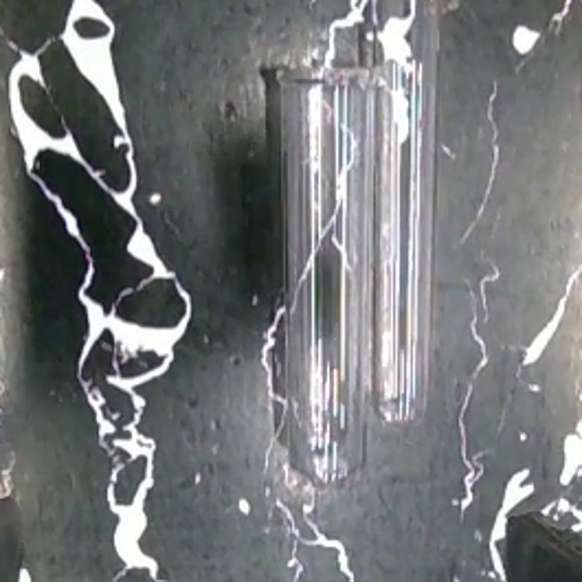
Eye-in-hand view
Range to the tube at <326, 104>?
Estimated at 19.4 cm.
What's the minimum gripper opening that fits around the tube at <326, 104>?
I'd put it at 2.1 cm.
